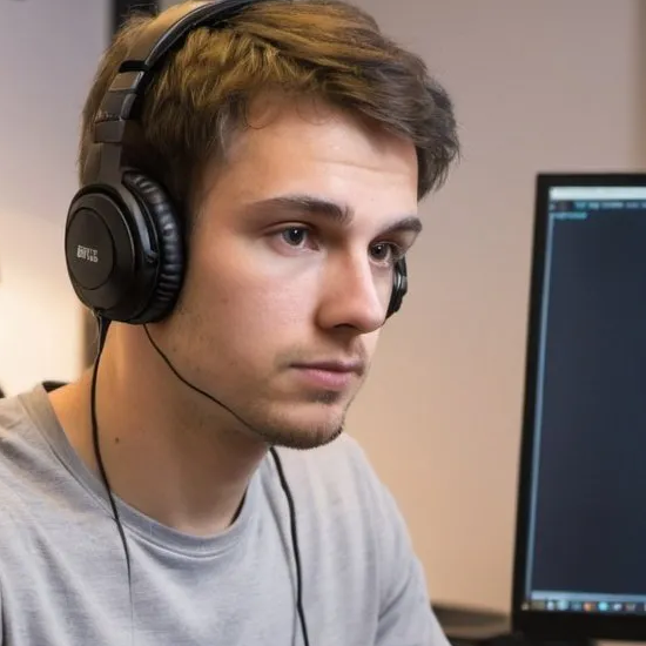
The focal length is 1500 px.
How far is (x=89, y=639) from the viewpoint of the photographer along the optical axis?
3.46 feet

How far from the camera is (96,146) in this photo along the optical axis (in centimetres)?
108

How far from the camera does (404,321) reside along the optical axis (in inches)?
87.7

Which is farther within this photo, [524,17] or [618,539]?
[524,17]

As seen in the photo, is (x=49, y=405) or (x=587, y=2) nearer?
(x=49, y=405)

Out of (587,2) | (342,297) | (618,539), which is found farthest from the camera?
(587,2)

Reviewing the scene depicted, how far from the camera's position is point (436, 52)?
2.22 metres

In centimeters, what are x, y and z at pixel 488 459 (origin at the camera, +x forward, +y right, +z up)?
(214, 23, -20)

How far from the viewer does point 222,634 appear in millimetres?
1135

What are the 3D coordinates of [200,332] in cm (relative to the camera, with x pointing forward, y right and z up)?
(106, -9, -1)

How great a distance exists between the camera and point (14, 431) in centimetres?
111

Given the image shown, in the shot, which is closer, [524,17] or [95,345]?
[95,345]

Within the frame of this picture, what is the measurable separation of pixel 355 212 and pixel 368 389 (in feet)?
3.92

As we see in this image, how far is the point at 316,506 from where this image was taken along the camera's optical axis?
129 centimetres

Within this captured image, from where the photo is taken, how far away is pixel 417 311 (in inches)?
87.2

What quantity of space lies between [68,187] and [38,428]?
142 centimetres

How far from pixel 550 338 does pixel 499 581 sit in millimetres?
831

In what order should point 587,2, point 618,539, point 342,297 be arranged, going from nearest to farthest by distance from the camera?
point 342,297 → point 618,539 → point 587,2

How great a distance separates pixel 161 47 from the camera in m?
1.07

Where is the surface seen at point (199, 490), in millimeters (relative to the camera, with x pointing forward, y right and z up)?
(1140, -95, -128)

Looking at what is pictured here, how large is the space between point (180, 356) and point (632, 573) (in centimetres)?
50

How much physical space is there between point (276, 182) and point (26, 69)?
1.45 metres

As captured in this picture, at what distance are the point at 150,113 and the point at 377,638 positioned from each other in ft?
1.68
